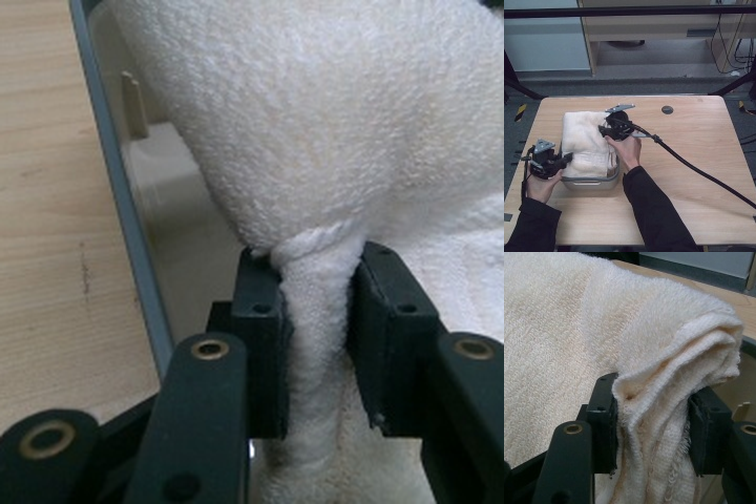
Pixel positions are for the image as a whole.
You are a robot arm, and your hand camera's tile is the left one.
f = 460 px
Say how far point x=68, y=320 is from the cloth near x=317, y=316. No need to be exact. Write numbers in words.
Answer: Fifteen centimetres.
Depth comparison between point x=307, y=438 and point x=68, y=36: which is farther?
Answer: Point x=68, y=36.
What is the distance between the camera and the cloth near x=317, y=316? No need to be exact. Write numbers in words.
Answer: Nine centimetres.
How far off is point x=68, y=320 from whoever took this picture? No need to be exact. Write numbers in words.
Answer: Twenty centimetres.
